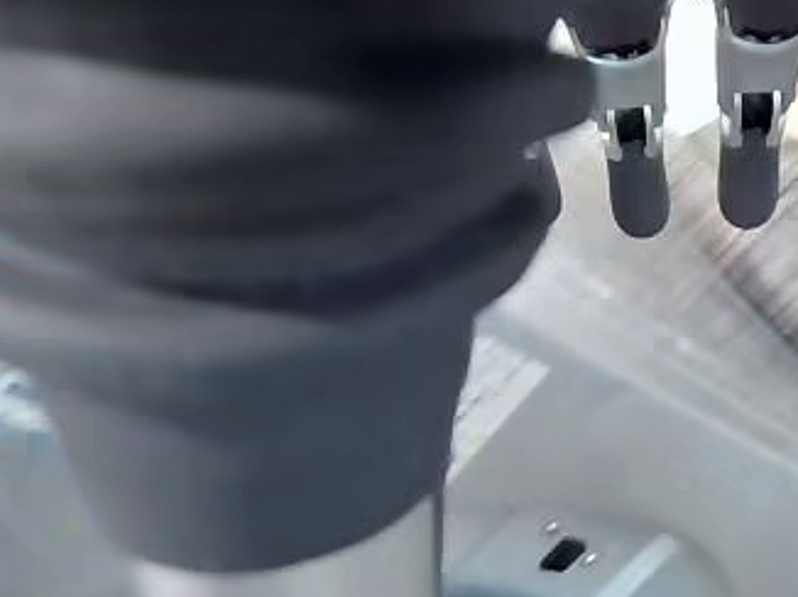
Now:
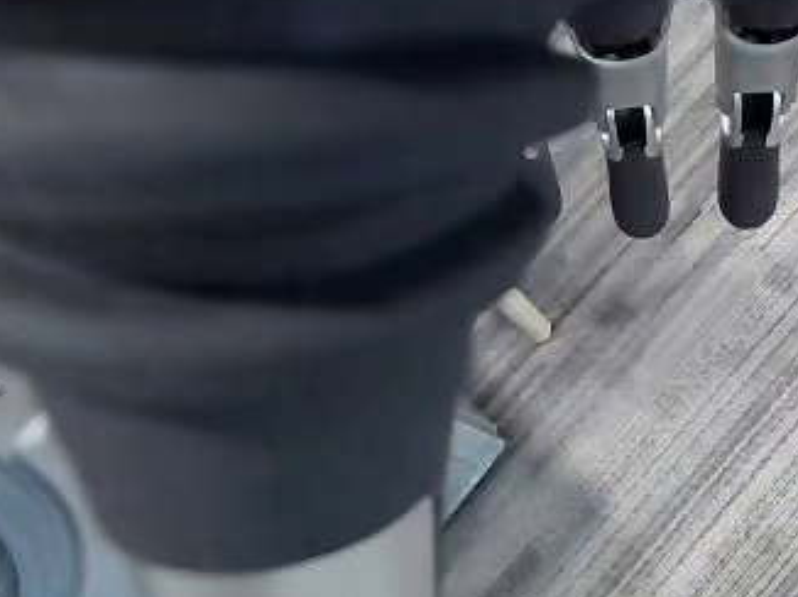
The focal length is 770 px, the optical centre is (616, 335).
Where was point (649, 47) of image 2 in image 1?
on the gripper
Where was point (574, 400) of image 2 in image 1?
out of view
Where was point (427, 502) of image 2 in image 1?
on the gripper
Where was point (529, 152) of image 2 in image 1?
on the gripper
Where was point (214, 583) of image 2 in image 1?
on the gripper
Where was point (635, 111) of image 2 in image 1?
on the gripper
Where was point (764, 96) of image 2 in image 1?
on the gripper
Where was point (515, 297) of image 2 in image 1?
out of view
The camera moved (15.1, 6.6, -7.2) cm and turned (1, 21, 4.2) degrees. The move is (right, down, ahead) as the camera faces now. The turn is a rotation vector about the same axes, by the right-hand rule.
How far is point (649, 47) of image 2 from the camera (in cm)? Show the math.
Same point in image 1: it moves with the camera, so can't triangulate
Depth ~ 14.1 cm
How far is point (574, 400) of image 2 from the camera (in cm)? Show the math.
Same point in image 1: out of view, so can't triangulate
Depth ~ 68.6 cm
